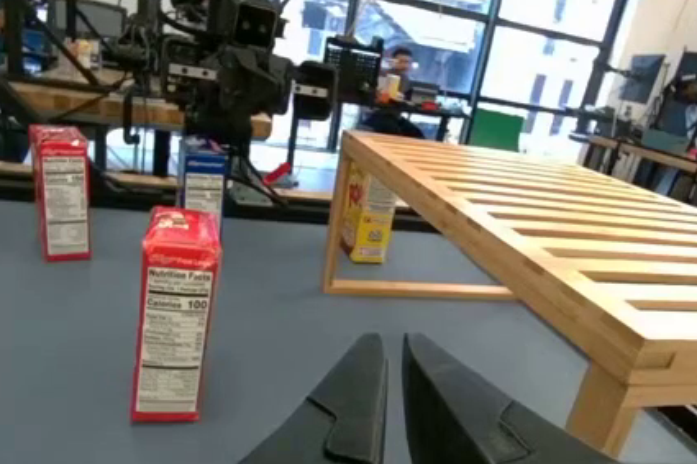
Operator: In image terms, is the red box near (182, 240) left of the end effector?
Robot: Yes.
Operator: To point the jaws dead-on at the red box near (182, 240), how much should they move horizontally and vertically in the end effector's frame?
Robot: 10.3 cm to the left / 3.0 cm down.
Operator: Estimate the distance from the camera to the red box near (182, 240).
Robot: About 28.7 cm.
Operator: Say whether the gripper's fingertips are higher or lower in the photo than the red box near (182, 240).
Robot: Lower.
